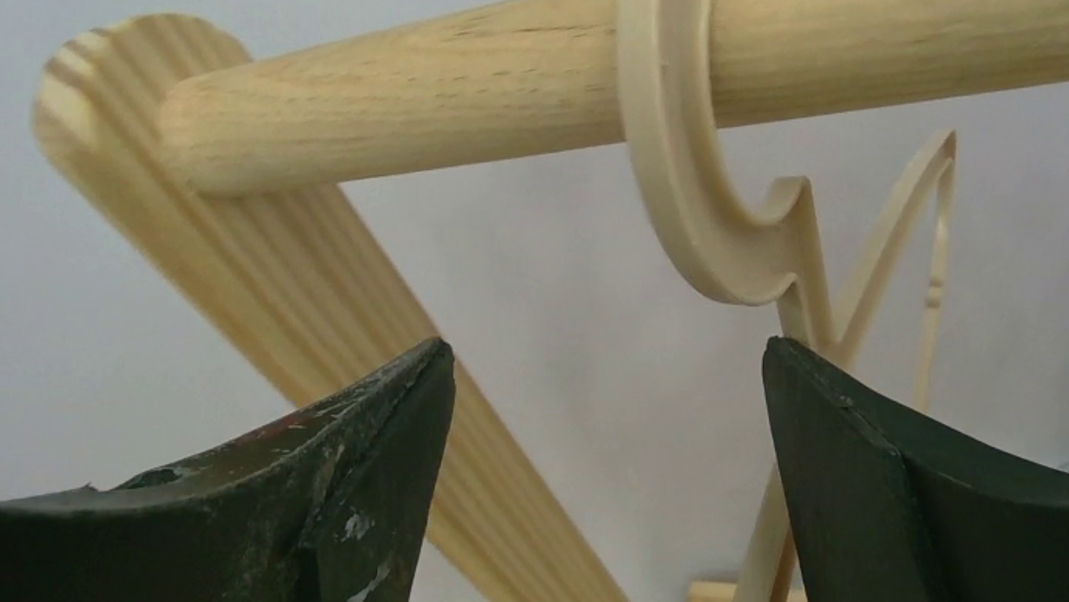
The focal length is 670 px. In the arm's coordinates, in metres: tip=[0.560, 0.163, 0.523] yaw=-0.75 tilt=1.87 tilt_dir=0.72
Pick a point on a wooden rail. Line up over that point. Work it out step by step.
Wooden rail: at (440, 84)
Going straight down, the gripper lands at: (612, 348)
Gap right in the picture ≈ -0.010 m
Gap up in the picture ≈ -0.001 m
Picture right, in the arm's axes = (cos(yaw), sin(yaw)) = (cos(-0.75), sin(-0.75)) = (0.732, -0.682)
Picture up, in the arm's axes = (-sin(yaw), cos(yaw)) = (0.682, 0.732)
Move = gap right · picture right + gap up · picture up = -0.010 · (0.732, -0.682) + (-0.001) · (0.682, 0.732) = (-0.008, 0.006) m
New position = tip + move = (0.560, 0.163) + (-0.008, 0.006) = (0.552, 0.169) m
Distance to move = √((-0.008)² + 0.006²) = 0.010 m
Lined up before moving (within 0.02 m)? 0.010 < 0.02, so yes
